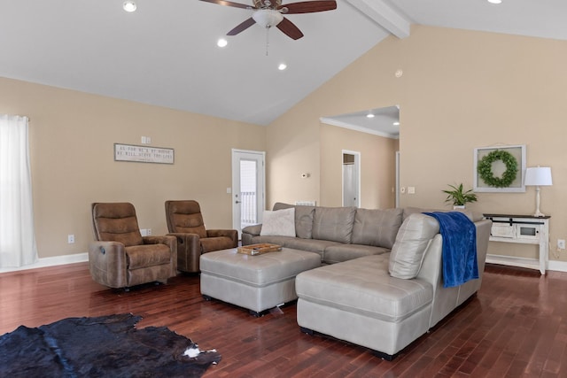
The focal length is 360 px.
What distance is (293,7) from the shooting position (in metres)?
3.63

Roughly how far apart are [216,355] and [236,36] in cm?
441

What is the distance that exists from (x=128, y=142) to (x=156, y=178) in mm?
753

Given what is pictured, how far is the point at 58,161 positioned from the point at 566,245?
7.22 meters

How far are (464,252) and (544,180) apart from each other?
107 inches

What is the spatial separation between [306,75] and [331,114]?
3.12ft

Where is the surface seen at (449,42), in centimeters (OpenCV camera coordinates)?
(264, -233, 580)

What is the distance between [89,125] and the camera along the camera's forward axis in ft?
18.5

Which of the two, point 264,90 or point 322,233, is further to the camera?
point 264,90

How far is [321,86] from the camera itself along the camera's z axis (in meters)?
7.44

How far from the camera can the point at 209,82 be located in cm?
623

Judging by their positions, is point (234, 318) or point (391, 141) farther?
point (391, 141)

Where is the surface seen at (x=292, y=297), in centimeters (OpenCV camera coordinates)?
(9, 105, 352)

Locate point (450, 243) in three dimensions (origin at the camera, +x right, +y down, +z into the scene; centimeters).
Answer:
(128, 42, 280)

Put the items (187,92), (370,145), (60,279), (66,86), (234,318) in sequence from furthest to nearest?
1. (370,145)
2. (187,92)
3. (66,86)
4. (60,279)
5. (234,318)

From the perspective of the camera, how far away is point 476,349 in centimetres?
259

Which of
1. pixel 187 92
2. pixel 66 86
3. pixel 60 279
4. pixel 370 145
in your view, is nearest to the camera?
pixel 60 279

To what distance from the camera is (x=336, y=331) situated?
264 centimetres

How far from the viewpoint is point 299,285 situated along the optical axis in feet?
9.32

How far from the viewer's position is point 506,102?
5.36 metres

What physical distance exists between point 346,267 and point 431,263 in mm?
646

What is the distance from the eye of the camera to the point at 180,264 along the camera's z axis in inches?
190

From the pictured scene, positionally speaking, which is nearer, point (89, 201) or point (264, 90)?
point (89, 201)
